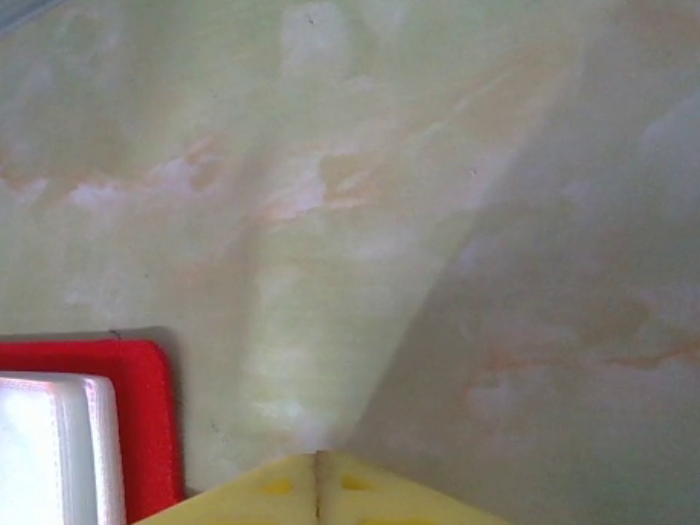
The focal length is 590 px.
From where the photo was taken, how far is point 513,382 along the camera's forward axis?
8.5cm

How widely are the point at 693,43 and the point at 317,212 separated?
0.188 ft

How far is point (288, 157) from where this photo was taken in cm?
10.3

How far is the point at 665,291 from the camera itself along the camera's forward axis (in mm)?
78

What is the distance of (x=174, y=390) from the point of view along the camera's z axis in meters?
0.112

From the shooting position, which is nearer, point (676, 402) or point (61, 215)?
point (676, 402)

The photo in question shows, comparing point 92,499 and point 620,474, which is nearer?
point 620,474

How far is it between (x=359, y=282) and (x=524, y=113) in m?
0.035

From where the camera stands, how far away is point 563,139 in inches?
3.29

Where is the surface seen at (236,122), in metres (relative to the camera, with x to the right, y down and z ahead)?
(-0.021, -0.026, 0.109)

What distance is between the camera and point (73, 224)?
0.417 ft

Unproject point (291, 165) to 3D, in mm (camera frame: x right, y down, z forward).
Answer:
(-10, -17, 103)

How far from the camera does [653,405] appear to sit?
7.7 cm

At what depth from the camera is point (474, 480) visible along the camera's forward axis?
8.7 centimetres

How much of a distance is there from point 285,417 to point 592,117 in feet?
0.217

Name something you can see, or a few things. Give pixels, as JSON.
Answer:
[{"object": "clear tray", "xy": [12, 0]}]

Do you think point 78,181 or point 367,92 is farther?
point 78,181

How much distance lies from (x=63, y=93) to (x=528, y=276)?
0.361 feet
